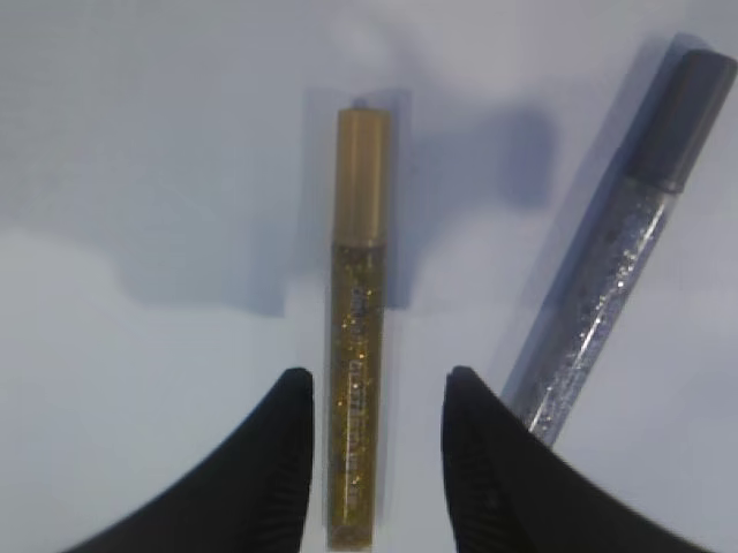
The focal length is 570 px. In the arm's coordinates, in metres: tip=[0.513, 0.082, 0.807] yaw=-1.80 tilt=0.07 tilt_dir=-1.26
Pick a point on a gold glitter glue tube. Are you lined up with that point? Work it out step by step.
Gold glitter glue tube: at (358, 347)
Going straight down, the gripper lands at: (373, 345)
Offset right in the image ≈ -0.003 m
Offset up in the image ≈ 0.000 m
Image right, in the arm's axes = (cos(yaw), sin(yaw)) = (cos(-1.80), sin(-1.80)) = (-0.227, -0.974)
Image up, in the arm's axes = (-sin(yaw), cos(yaw)) = (0.974, -0.227)
Move = offset right · image right + offset up · image up = -0.003 · (-0.227, -0.974) + 0.000 · (0.974, -0.227) = (0.001, 0.003) m
Target = tip + move = (0.513, 0.082) + (0.001, 0.003) = (0.514, 0.085) m
Distance to move = √(0.001² + 0.003²) = 0.003 m
Lined up (within 0.02 m)? 0.003 < 0.02, so yes
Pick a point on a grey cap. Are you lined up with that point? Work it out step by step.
Grey cap: at (683, 121)
Going straight down, the gripper lands at: (373, 345)
Offset right in the image ≈ 0.074 m
Offset up in the image ≈ 0.056 m
Image right, in the arm's axes = (cos(yaw), sin(yaw)) = (cos(-1.80), sin(-1.80)) = (-0.227, -0.974)
Image up, in the arm's axes = (-sin(yaw), cos(yaw)) = (0.974, -0.227)
Move = offset right · image right + offset up · image up = 0.074 · (-0.227, -0.974) + 0.056 · (0.974, -0.227) = (0.038, -0.085) m
Target = tip + move = (0.513, 0.082) + (0.038, -0.085) = (0.551, -0.003) m
Distance to move = √(0.038² + (-0.085)²) = 0.093 m
Lined up (within 0.02 m)? 0.093 ≥ 0.02, so no
